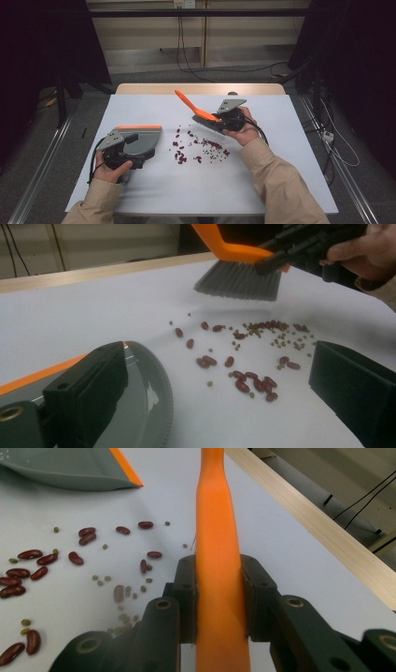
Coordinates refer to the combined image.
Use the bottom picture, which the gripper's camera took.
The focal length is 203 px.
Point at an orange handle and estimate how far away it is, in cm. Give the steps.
Pixel: (219, 564)
Edge pixels: (196, 560), (240, 560)
Span in pixels = 240 - 196 = 44 px
Real span ≈ 1.9 cm
Distance = focal length × real span / span in pixels = 203 × 1.9 / 44 = 8.8 cm
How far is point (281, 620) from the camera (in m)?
0.07
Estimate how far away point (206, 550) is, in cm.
8.8
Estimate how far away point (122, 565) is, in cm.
19.2
